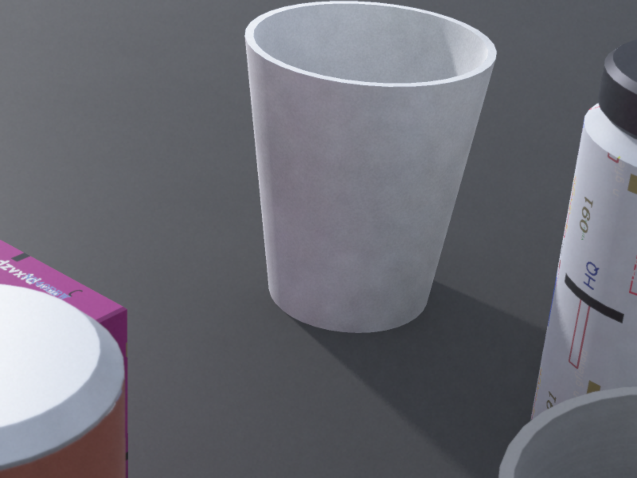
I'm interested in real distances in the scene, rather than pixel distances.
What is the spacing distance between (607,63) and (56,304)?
19.0 cm

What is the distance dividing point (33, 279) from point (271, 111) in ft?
0.41

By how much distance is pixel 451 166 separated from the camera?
0.45 meters

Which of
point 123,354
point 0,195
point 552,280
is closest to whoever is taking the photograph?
point 123,354

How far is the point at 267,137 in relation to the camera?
44.8cm

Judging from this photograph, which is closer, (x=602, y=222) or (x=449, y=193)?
(x=602, y=222)

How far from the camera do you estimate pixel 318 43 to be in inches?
19.37

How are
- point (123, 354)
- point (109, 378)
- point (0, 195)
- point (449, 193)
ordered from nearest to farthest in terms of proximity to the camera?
point (109, 378)
point (123, 354)
point (449, 193)
point (0, 195)

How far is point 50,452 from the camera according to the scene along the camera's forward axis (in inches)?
7.71

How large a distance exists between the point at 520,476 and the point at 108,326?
0.397ft

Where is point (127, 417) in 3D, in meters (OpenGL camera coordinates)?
(-0.053, -0.050, -0.352)

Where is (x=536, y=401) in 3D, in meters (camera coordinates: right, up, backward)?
(0.070, -0.052, -0.404)

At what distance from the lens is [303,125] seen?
16.95 inches

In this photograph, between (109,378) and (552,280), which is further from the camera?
(552,280)

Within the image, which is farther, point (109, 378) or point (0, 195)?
point (0, 195)

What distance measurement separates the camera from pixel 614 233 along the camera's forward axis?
1.148 ft

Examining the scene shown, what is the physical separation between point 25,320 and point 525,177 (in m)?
0.42

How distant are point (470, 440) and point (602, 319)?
80mm

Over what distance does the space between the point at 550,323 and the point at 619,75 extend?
0.09m

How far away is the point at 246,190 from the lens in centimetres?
57.6

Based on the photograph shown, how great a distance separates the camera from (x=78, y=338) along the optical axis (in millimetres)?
216

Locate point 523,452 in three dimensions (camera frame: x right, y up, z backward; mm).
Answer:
(43, -45, -265)

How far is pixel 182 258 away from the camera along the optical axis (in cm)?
51.6
